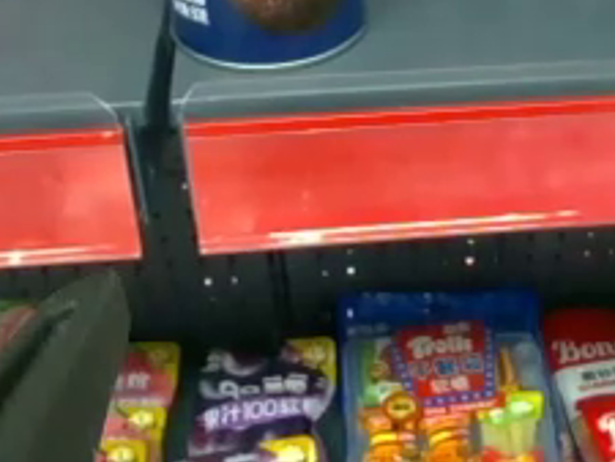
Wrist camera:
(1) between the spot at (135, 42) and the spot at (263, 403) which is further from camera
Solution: spot at (263, 403)
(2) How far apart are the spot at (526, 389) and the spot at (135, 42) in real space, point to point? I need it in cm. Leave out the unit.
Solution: 44.3
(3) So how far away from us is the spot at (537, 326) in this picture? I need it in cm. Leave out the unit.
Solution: 70.7
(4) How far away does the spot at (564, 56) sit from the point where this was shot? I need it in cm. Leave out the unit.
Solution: 28.8
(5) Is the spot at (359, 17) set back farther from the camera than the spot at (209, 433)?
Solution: No.
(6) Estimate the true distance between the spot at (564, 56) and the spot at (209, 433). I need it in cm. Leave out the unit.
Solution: 47.4
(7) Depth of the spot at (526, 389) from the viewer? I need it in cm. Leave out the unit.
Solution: 65.5
